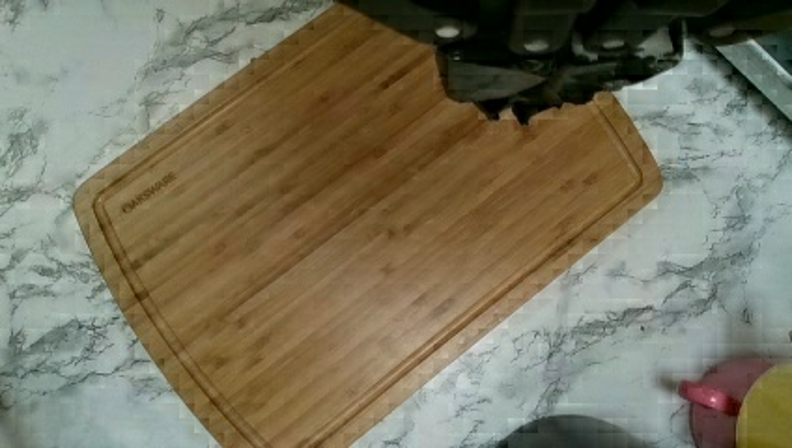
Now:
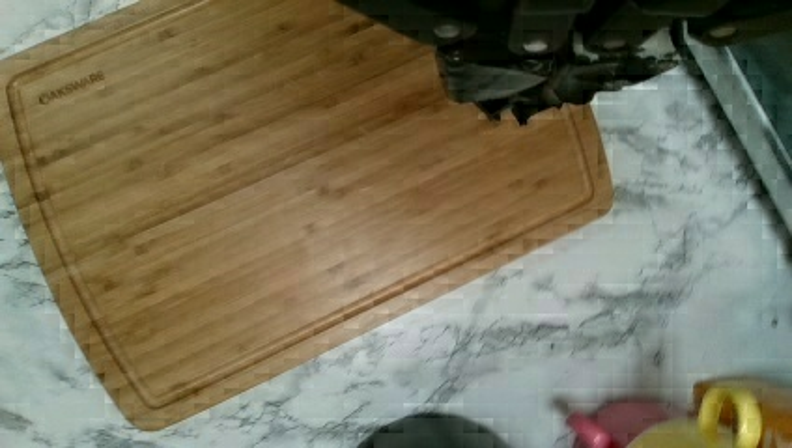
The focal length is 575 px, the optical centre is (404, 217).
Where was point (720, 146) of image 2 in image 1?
[747, 108]
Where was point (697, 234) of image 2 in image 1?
[749, 192]
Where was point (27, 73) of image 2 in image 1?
[107, 189]
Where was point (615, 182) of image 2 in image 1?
[659, 162]
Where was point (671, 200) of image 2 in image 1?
[716, 168]
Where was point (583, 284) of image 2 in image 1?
[655, 263]
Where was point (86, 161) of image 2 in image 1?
[176, 255]
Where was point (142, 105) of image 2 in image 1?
[215, 194]
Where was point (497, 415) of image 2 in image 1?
[608, 405]
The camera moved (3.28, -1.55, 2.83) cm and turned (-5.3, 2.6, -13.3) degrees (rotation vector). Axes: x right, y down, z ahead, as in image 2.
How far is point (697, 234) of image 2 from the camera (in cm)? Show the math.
Same point in image 1: (749, 192)
Lens distortion: small
With the camera's turn undone = (749, 192) rotated by (5.3, -2.6, 13.3) degrees = (718, 216)
Shift in x = 718 - 697 = 21 px
Pixels from centre = 718 - 404 = 314 px
Depth = (focal length * move right - pixels from centre * move ahead) / shift = (575 * 3.28 - 314 * 2.83) / 21 = (1886 - 888.62) / 21 = 997.38 / 21 = 47.5 cm
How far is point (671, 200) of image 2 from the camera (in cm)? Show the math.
Same point in image 1: (716, 168)
Lens distortion: small
With the camera's turn undone = (716, 168) rotated by (5.3, -2.6, 13.3) degrees = (694, 185)
Shift in x = 694 - 671 = 23 px
Pixels from centre = 694 - 404 = 290 px
Depth = (focal length * move right - pixels from centre * move ahead) / shift = (575 * 3.28 - 290 * 2.83) / 23 = (1886 - 820.7) / 23 = 1065.3 / 23 = 46.3 cm
